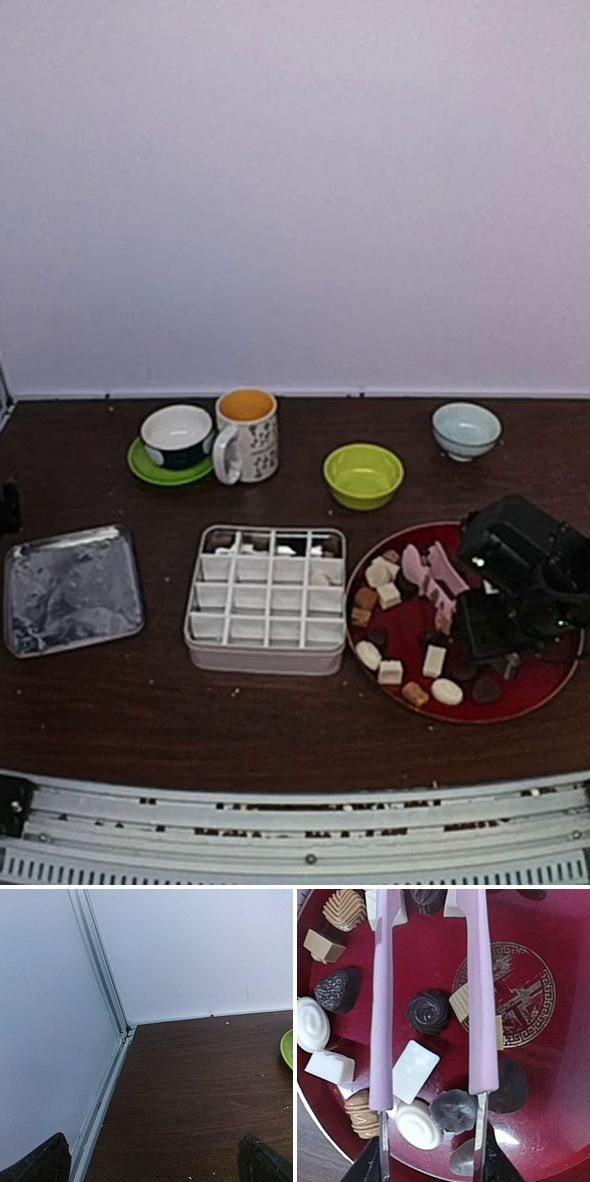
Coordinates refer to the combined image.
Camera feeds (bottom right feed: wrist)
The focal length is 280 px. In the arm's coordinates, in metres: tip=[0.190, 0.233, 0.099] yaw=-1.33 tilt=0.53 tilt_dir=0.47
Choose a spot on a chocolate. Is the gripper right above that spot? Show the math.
Chocolate: pixel (429, 1011)
Spot straight below the gripper: (447, 1101)
Gap right in the image ~ -0.010 m
Gap up in the image ~ 0.054 m
Image right, in the arm's axes = (cos(yaw), sin(yaw)) = (cos(-1.33), sin(-1.33)) = (0.238, -0.971)
Image up, in the arm's axes = (-sin(yaw), cos(yaw)) = (0.971, 0.238)
Move = gap right * image right + gap up * image up = -0.010 * (0.238, -0.971) + 0.054 * (0.971, 0.238) = (0.050, 0.023) m
New position = tip + move = (0.190, 0.233) + (0.050, 0.023) = (0.240, 0.256) m
Length of the move = sqrt(0.050**2 + 0.023**2) = 0.055 m
Lined up (within 0.02 m)? 0.055 >= 0.02, so no
